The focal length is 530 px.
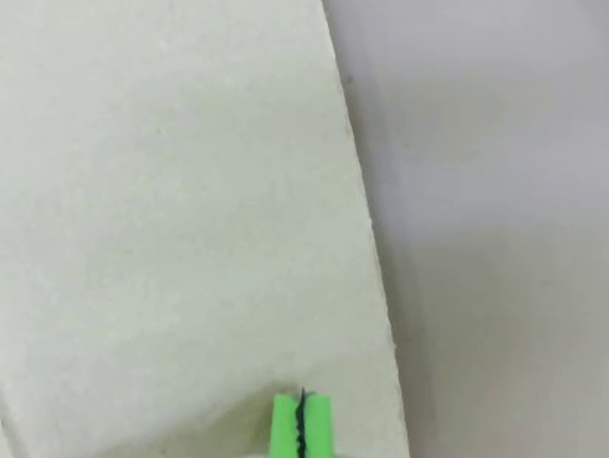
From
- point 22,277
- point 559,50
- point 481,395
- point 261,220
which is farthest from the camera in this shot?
point 481,395

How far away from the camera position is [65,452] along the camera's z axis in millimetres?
117

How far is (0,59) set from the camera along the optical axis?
11.0 centimetres

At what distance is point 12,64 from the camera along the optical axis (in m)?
0.111

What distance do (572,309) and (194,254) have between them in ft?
0.473

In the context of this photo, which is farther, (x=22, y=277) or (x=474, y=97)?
(x=474, y=97)

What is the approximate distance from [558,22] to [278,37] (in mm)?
107

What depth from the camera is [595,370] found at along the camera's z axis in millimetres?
185

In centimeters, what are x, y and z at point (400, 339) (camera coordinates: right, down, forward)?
(3.7, 4.2, 19.7)

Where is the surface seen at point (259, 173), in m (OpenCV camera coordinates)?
(-0.012, -0.015, 0.144)

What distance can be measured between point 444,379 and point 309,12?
0.468ft

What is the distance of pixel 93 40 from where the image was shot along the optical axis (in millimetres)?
122

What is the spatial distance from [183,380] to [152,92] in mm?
76

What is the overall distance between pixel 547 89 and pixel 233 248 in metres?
0.128

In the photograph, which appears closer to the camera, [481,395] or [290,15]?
[290,15]

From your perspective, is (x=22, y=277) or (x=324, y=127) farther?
(x=324, y=127)

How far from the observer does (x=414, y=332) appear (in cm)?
19.6

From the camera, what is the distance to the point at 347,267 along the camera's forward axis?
0.157 metres

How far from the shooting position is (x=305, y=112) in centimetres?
15.2

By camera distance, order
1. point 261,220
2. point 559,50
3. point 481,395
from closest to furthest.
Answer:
point 261,220 < point 559,50 < point 481,395

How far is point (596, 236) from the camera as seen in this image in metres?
0.179

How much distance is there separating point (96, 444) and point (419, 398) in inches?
5.03

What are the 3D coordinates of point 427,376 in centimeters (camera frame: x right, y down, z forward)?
(4.9, 5.7, 19.7)
